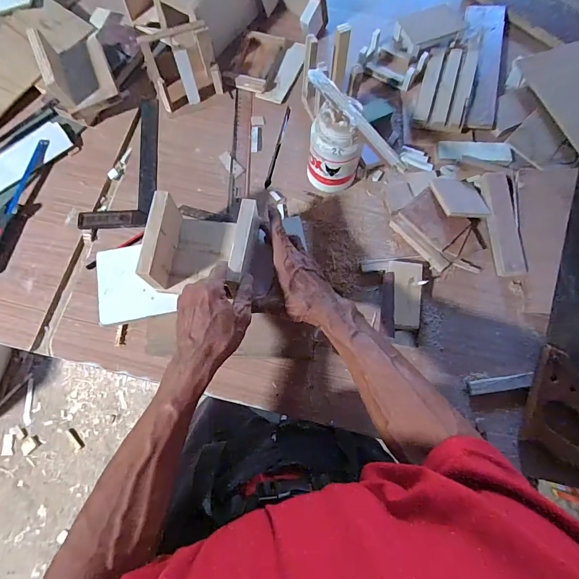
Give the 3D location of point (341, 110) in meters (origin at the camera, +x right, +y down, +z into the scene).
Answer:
(0.069, -0.237, 0.483)

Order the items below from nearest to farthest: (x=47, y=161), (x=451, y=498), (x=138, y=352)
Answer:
(x=451, y=498)
(x=138, y=352)
(x=47, y=161)

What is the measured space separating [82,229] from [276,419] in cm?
41.9

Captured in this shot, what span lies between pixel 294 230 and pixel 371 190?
167 millimetres

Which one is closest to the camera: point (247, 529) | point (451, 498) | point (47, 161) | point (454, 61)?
point (451, 498)

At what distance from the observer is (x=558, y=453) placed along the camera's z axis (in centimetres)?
47.9

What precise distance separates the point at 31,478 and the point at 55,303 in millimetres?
966

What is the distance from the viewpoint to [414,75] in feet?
2.217

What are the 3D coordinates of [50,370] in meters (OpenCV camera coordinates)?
(-0.814, 0.277, 1.242)

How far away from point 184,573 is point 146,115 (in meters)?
0.661

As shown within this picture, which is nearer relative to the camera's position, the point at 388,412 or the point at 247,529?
the point at 247,529

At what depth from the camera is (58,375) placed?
123.5cm

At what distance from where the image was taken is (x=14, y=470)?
1165 millimetres

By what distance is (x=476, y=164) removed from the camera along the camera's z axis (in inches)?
24.27

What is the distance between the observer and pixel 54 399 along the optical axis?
4.014 feet

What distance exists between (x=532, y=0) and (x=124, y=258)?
934 mm

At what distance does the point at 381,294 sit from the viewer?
21.47 inches

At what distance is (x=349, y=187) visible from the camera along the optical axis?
2.005 feet

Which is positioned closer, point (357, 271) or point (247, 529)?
point (247, 529)

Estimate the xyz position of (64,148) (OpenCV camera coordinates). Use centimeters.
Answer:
(-37.9, -23.7, 61.3)

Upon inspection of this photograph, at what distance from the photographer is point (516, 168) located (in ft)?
1.989

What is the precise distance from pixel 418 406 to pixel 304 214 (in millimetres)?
352

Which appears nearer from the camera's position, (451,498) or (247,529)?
(451,498)
